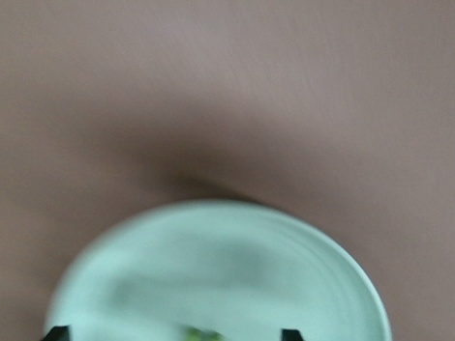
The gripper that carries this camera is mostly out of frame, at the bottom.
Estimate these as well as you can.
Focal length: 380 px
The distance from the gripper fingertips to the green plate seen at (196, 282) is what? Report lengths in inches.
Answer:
2.6 in
